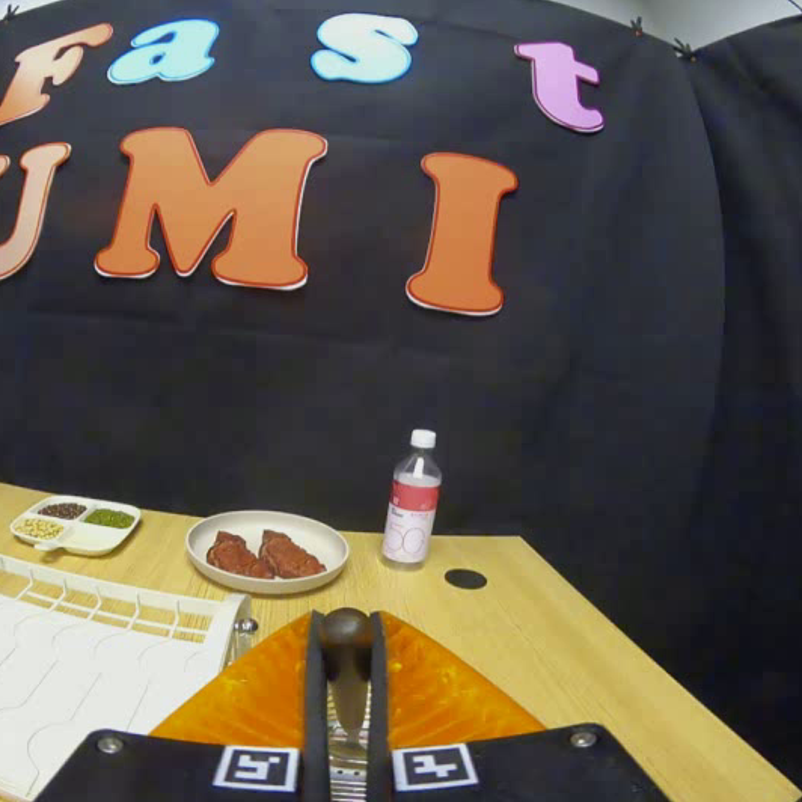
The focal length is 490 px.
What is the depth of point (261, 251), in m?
0.670
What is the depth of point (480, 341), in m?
0.707
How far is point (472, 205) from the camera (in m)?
0.673
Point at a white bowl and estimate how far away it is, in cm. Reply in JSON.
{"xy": [318, 540], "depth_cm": 58.9}
